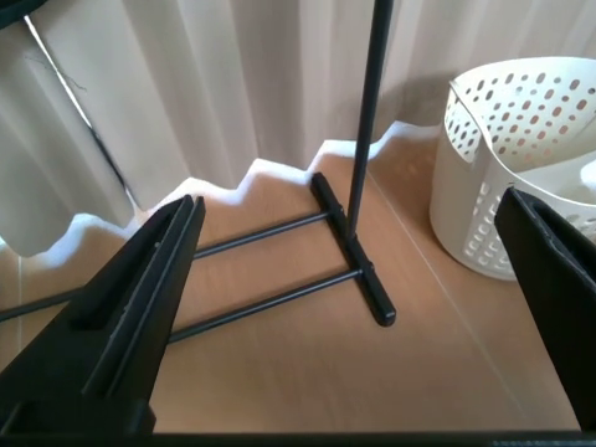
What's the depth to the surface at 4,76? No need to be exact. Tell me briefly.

58 cm or so.

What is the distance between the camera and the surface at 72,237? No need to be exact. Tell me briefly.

Approximately 94 cm.

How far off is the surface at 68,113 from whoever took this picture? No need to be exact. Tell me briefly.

66 cm.

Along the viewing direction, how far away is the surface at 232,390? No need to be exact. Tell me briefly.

I'd estimate 74 cm.

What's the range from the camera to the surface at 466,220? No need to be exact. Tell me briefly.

The surface at 466,220 sits about 74 cm away.

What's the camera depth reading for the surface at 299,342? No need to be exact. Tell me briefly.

79 cm or so.

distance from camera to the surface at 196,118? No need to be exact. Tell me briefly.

It's 80 cm away.

